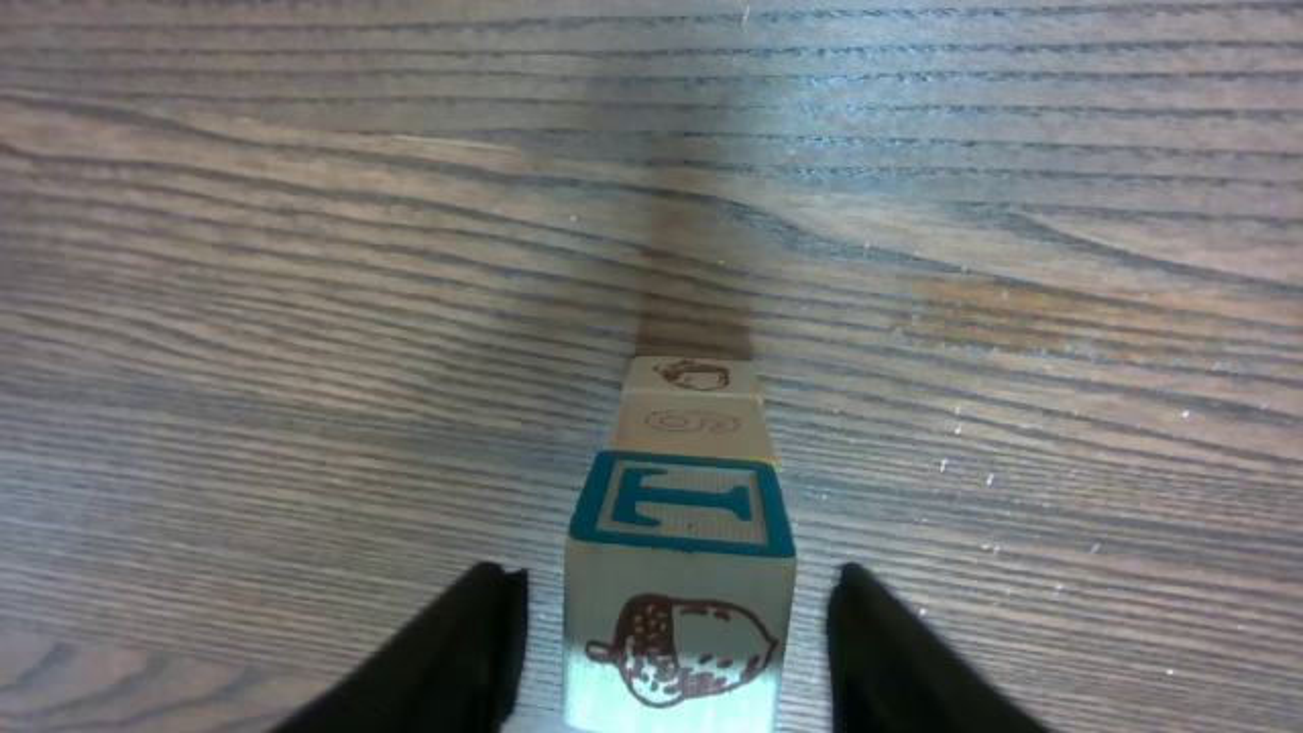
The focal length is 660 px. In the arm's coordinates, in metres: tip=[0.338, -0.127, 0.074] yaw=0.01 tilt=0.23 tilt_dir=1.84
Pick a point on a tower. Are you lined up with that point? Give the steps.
Tower: at (676, 508)
Going straight down, the gripper lands at: (646, 602)
Offset right in the image ~ 0.004 m
Offset up in the image ~ 0.013 m
Image right, in the arm's axes = (cos(yaw), sin(yaw)) = (cos(0.01), sin(0.01)) = (1.000, 0.010)
Image up, in the arm's axes = (-sin(yaw), cos(yaw)) = (-0.010, 1.000)
Move = offset right * image right + offset up * image up = 0.004 * (1.000, 0.010) + 0.013 * (-0.010, 1.000) = (0.004, 0.013) m
Target = tip + move = (0.338, -0.127) + (0.004, 0.013) = (0.342, -0.114) m
Distance to move = sqrt(0.004**2 + 0.013**2) = 0.014 m
Lined up (within 0.02 m)? 0.014 < 0.02, so yes
